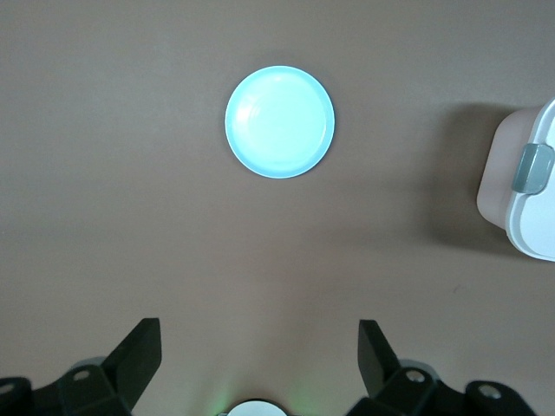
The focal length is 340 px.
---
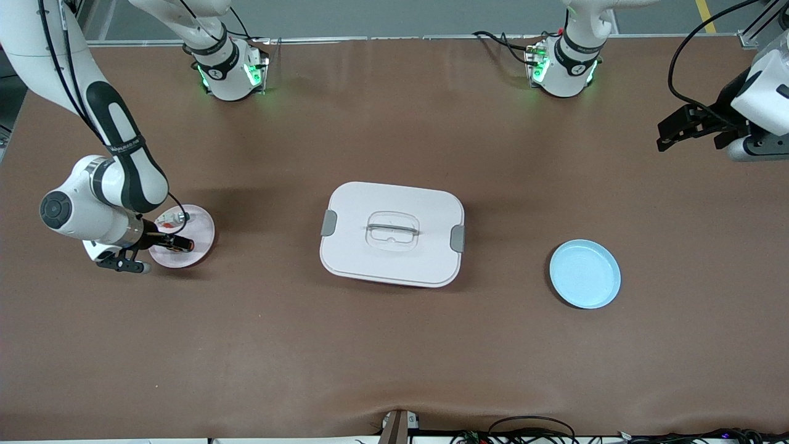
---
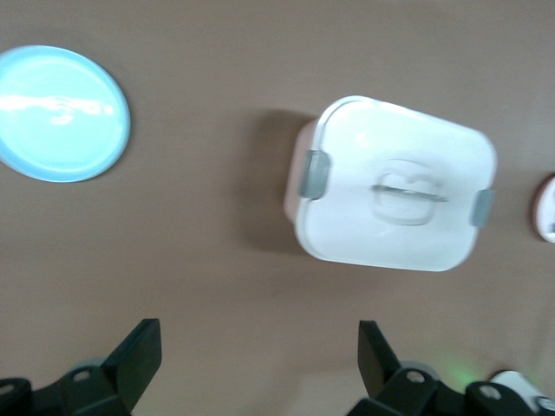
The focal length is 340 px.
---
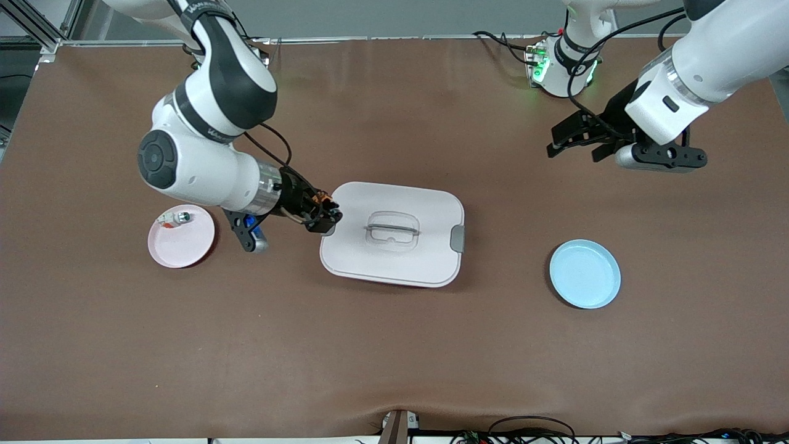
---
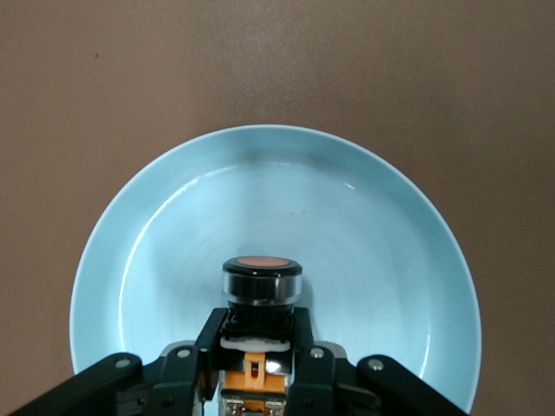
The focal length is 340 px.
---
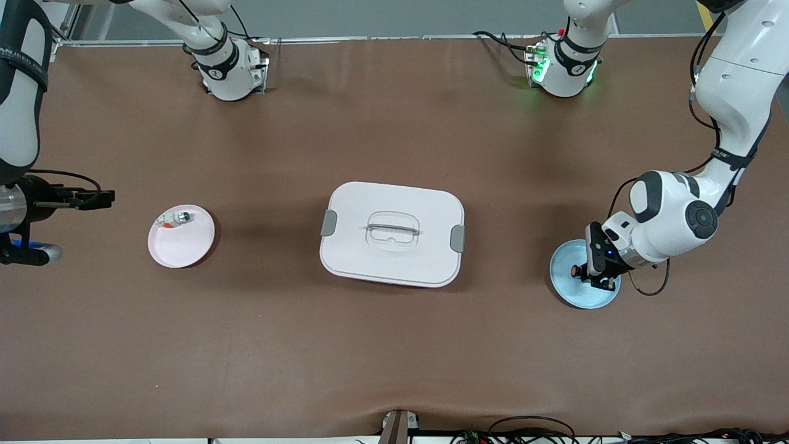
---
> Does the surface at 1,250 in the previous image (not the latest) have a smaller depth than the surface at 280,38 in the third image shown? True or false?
true
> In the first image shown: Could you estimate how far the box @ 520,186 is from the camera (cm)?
44.2 centimeters
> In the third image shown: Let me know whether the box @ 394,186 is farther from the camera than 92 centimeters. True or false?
false
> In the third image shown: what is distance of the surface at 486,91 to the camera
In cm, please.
69.9 centimeters
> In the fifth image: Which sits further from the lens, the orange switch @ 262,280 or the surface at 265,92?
the surface at 265,92
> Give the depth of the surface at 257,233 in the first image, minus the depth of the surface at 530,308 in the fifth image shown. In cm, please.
47.3 centimeters
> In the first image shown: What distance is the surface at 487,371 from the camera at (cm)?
67.4 centimeters
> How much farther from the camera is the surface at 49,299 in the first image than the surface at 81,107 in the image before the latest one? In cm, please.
49.2 centimeters
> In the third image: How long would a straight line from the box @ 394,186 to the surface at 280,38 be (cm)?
30.7 centimeters
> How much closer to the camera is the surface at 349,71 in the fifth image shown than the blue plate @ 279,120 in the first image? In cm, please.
40.7 centimeters
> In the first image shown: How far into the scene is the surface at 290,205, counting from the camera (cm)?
61.7 centimeters
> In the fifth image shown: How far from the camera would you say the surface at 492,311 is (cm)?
15.9 centimeters
